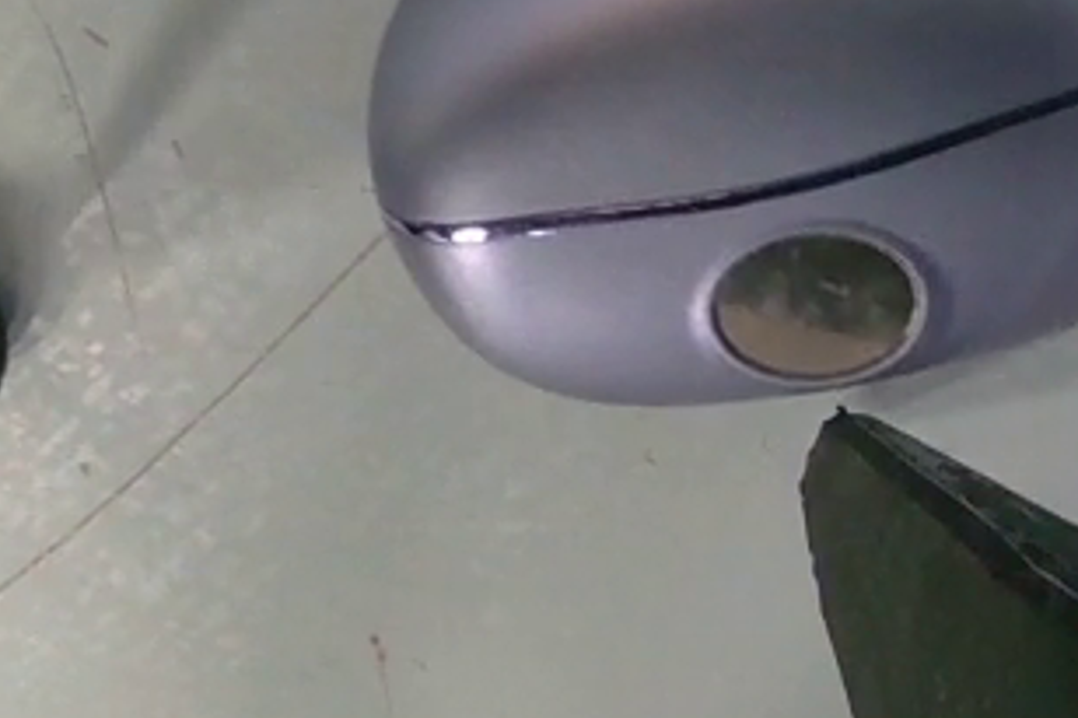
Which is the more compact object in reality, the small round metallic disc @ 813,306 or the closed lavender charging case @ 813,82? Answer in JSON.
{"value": "small round metallic disc"}

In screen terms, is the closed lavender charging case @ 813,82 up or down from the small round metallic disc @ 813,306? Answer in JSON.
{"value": "up"}

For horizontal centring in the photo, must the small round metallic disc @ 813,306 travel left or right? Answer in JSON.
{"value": "left"}

